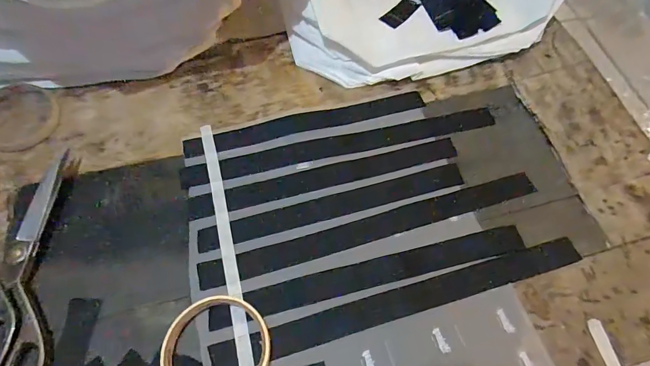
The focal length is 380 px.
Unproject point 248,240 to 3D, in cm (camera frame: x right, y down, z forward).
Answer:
(-7.5, 5.6, 36.8)

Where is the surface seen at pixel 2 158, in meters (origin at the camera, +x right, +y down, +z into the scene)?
(-0.342, -0.026, 0.401)

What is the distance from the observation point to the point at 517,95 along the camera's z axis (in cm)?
45.2

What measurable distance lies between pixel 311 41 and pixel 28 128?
33.8 cm

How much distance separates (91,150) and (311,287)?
0.284 metres

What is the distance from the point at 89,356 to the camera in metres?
0.315

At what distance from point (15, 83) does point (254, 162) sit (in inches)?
11.74

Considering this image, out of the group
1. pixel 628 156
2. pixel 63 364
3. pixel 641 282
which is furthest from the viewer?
pixel 628 156

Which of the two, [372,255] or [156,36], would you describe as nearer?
[372,255]

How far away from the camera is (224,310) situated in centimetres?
33.3

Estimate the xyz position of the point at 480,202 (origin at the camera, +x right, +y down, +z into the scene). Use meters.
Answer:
(0.160, 0.020, 0.388)

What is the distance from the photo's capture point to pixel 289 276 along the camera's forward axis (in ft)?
1.148

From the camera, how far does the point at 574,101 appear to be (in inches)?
17.43

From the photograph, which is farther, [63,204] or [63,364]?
[63,204]

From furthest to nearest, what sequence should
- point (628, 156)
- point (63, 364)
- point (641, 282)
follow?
point (628, 156), point (641, 282), point (63, 364)

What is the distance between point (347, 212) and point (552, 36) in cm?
35.4

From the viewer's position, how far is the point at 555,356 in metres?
0.314

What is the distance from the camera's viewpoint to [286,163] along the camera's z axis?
409 millimetres

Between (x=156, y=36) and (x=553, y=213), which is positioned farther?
(x=156, y=36)

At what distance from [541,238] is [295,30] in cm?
37.0

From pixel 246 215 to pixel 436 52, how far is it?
304mm

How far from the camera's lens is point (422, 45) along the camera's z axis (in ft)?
1.531

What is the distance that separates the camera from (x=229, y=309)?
33.2 cm
